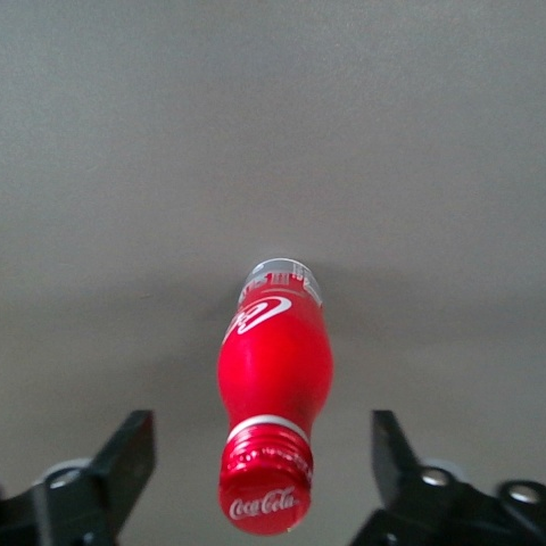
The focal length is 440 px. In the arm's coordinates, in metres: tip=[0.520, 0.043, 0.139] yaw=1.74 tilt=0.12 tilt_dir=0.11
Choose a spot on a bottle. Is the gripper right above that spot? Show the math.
Bottle: pixel (274, 363)
Going straight down, the gripper lands at: (257, 424)
Error right in the picture ≈ 0.007 m
Error up in the picture ≈ 0.021 m
Picture right, in the arm's axes = (cos(yaw), sin(yaw)) = (cos(1.74), sin(1.74)) = (-0.168, 0.986)
Picture up, in the arm's axes = (-sin(yaw), cos(yaw)) = (-0.986, -0.168)
Move = error right × picture right + error up × picture up = 0.007 × (-0.168, 0.986) + 0.021 × (-0.986, -0.168) = (-0.022, 0.003) m
Goal = tip + move = (0.520, 0.043) + (-0.022, 0.003) = (0.498, 0.046) m
Length of the move = √((-0.022)² + 0.003²) = 0.022 m
Lined up (within 0.02 m)? 0.022 ≥ 0.02, so no
